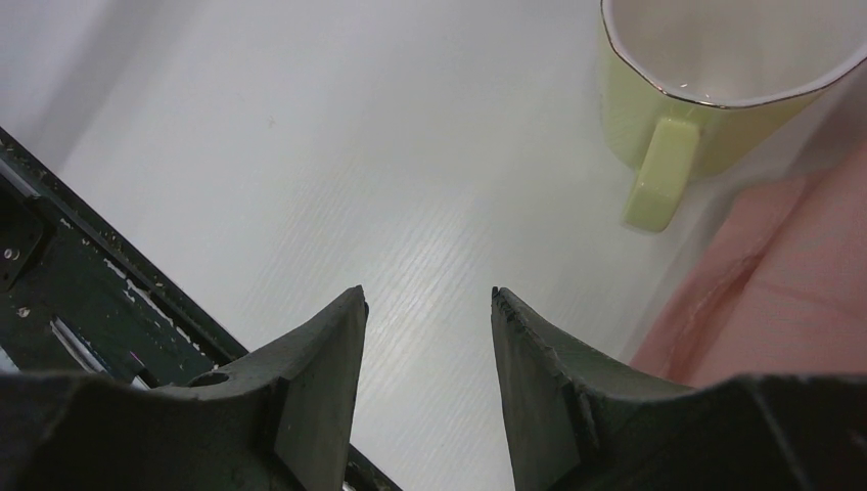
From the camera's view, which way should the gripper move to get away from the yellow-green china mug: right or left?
left
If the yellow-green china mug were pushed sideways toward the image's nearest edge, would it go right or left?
right
